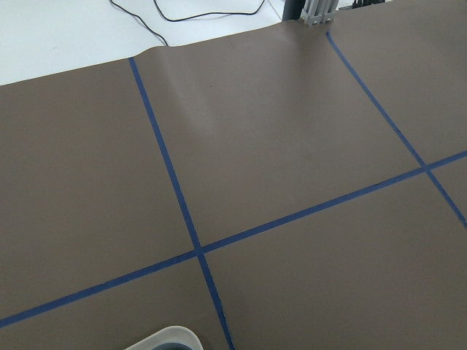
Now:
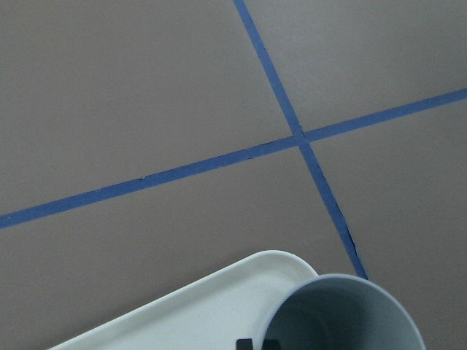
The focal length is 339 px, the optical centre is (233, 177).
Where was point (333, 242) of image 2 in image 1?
[213, 317]
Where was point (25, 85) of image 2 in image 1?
[32, 226]
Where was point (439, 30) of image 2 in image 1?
[293, 168]
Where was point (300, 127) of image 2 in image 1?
[199, 243]
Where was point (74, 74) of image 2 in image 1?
[62, 216]
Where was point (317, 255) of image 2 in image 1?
[203, 325]
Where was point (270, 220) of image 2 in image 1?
[177, 305]
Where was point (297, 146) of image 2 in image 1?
[196, 257]
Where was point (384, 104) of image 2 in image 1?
[252, 224]
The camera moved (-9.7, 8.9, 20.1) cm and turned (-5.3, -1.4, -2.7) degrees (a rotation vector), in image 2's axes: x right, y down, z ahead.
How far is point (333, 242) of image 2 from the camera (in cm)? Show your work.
In image 1: (213, 317)
Lens distortion: small
With the camera's turn undone = (213, 317) rotated by (5.3, 1.4, 2.7) degrees = (216, 281)
Parallax in x = 216 − 333 = -117 px
Pixels from centre = 216 − 233 = -17 px
Depth = (focal length × move right − pixels from centre × move ahead) ÷ parallax = (339 × (-9.7) − (-17) × 20.1) ÷ (-117) = (-3288.3 − (-341.7)) ÷ (-117) = -2946.6 ÷ (-117) = 25.2 cm
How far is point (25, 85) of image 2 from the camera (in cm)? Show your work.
In image 1: (32, 226)
Lens distortion: small
With the camera's turn undone = (32, 226) rotated by (5.3, 1.4, 2.7) degrees = (43, 185)
Parallax in y = 185 − 85 = 100 px
Pixels from centre = 185 − 177 = 8 px
Depth = (focal length × move down − pixels from centre × move ahead) ÷ parallax = (339 × 8.9 − 8 × 20.1) ÷ 100 = (3017.1 − 160.8) ÷ 100 = 2856.3 ÷ 100 = 28.6 cm
